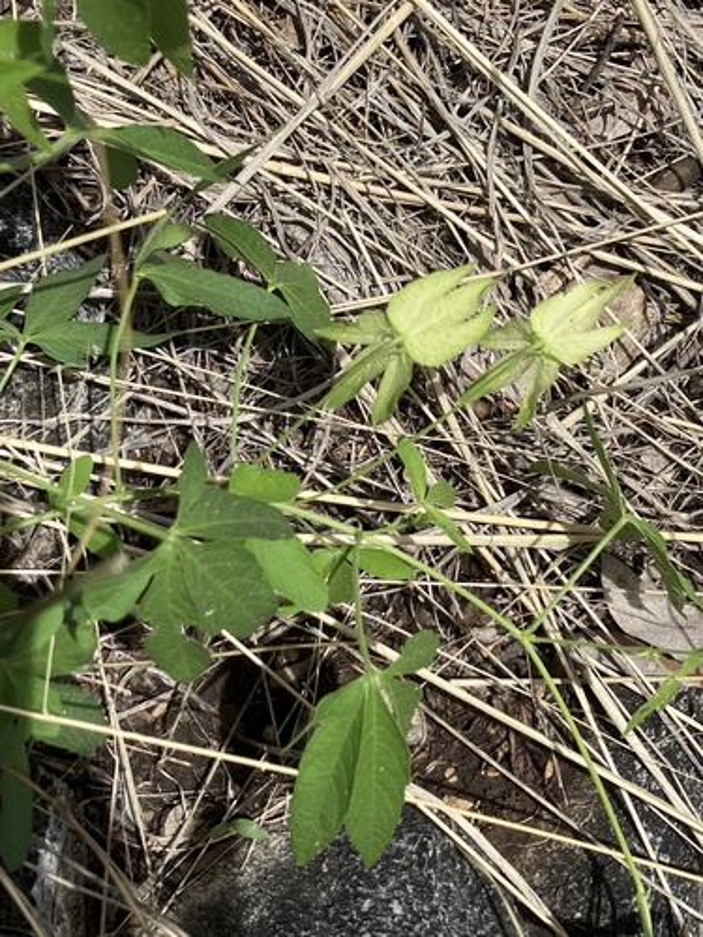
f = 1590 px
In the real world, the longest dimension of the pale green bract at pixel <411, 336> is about 2.1 in.
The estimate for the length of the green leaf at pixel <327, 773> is 2.0 in.
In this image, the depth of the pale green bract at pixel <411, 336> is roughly 16.7 in.
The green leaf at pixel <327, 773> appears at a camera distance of 16.4 in.
